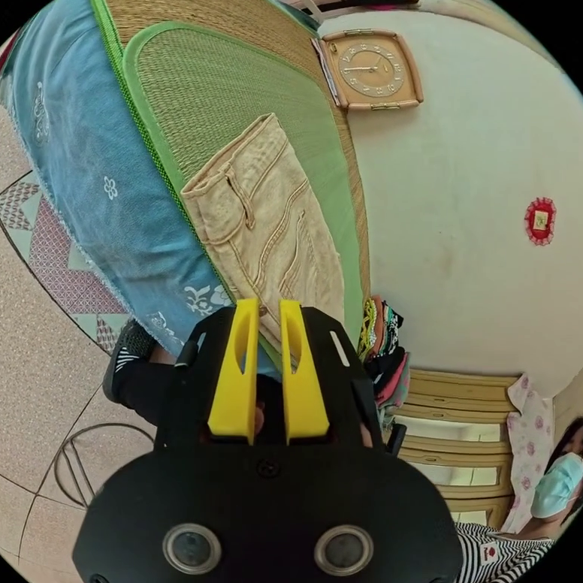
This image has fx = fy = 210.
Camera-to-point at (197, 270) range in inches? 7.8 in
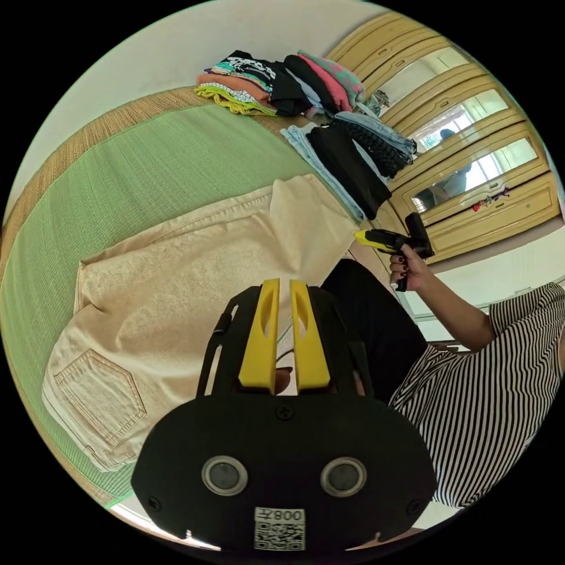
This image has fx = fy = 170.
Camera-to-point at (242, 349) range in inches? 2.9 in
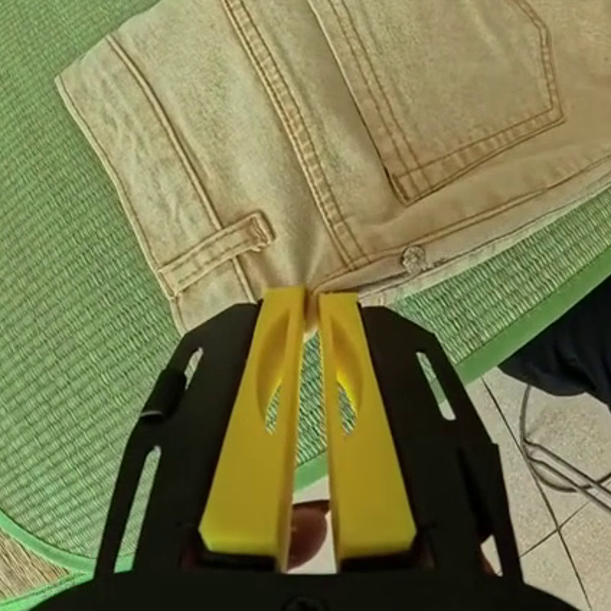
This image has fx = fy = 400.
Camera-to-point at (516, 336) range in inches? 8.7 in
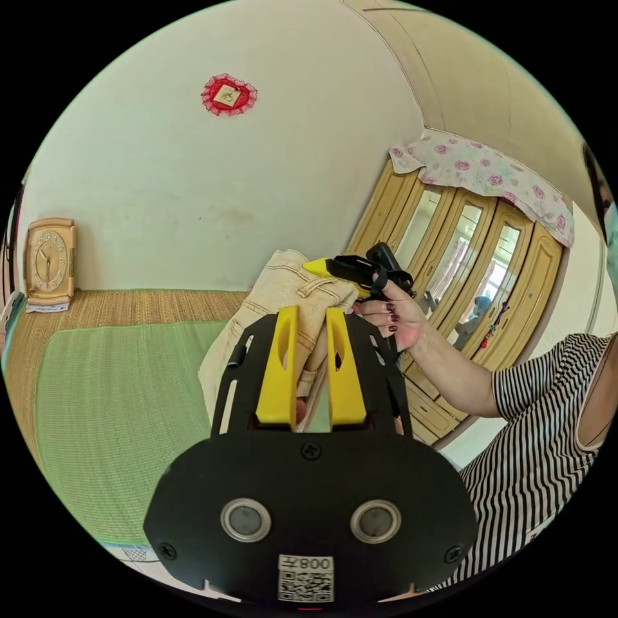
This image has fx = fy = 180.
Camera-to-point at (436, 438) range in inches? 47.1 in
